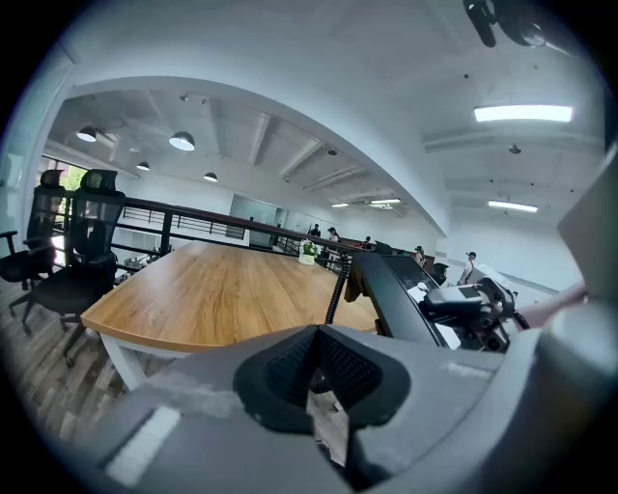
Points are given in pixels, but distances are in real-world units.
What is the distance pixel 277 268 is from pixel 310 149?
406.5 centimetres

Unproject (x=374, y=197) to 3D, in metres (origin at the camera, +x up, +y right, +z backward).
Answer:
(2.017, 2.455, -5.222)

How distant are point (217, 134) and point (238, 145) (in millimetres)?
823

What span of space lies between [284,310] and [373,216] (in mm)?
6492

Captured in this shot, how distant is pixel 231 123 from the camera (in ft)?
10.267

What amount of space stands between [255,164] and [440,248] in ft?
26.217

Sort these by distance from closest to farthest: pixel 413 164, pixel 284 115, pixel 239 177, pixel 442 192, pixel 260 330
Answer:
1. pixel 260 330
2. pixel 284 115
3. pixel 413 164
4. pixel 442 192
5. pixel 239 177

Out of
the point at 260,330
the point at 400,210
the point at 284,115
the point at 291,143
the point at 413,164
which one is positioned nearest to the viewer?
the point at 260,330

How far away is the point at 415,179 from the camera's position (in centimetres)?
232.9

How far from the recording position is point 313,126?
1.343 meters

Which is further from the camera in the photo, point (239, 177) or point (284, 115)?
point (239, 177)

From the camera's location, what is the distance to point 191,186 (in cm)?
513.2

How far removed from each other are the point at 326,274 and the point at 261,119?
170.00 inches

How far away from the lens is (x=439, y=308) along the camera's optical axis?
5.01 inches

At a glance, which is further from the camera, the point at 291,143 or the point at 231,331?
the point at 291,143

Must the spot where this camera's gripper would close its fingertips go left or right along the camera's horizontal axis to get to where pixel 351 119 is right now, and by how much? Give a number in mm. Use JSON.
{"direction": "right", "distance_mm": 506}

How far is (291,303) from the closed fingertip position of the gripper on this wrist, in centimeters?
39.5

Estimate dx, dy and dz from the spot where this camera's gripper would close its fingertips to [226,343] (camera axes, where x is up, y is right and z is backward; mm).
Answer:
(-130, -171, -120)

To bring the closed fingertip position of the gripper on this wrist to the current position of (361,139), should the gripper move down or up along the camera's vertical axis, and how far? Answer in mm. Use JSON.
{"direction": "up", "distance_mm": 1474}

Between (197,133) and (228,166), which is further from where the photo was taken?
(228,166)

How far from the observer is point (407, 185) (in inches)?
84.56

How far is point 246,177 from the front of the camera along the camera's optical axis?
5886 mm

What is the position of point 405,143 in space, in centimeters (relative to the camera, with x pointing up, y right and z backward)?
(197.1, 174.7, -207.4)

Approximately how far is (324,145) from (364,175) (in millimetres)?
1825

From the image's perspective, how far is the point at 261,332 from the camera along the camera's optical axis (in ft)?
0.976

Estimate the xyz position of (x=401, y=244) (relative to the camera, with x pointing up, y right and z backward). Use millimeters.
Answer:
(174, 3449, -5052)

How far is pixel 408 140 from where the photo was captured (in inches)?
82.99
